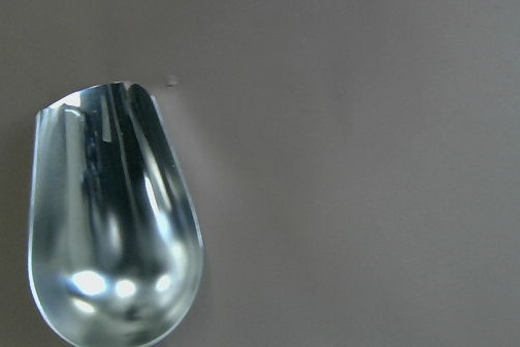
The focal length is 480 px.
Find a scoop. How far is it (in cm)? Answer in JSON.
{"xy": [115, 247], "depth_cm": 28.3}
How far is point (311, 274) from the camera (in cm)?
29.6
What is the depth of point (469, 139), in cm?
28.5
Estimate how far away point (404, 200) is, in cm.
28.9
